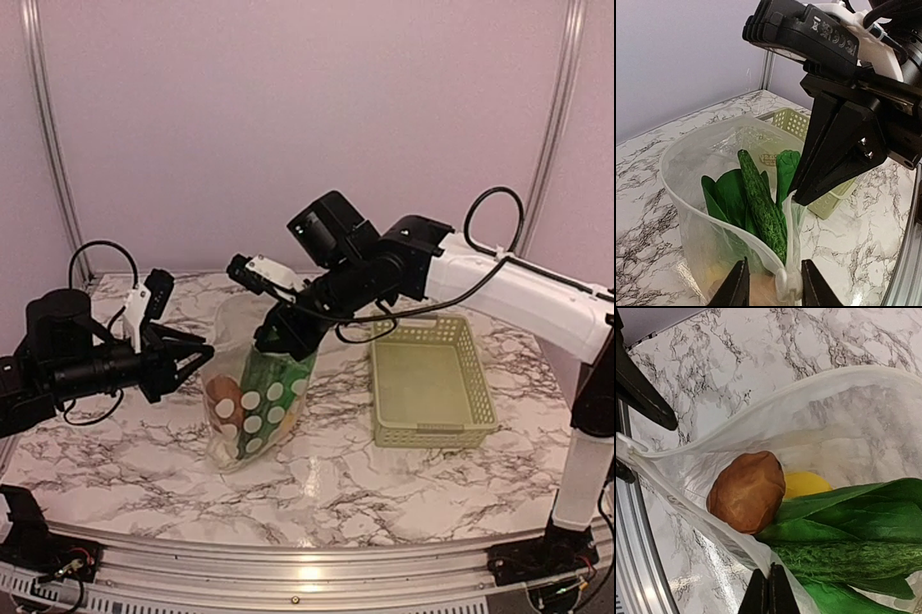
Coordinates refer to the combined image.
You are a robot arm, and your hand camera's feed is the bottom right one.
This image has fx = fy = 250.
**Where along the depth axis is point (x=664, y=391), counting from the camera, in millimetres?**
About 406 millimetres.

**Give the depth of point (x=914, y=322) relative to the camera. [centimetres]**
Roughly 37.5 centimetres from the viewpoint.

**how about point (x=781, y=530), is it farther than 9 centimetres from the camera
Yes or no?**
Yes

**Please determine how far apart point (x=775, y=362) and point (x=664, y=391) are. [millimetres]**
205 millimetres

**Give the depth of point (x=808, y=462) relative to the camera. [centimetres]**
33.6 centimetres or so.

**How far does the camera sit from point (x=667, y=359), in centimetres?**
42.8 centimetres or so.

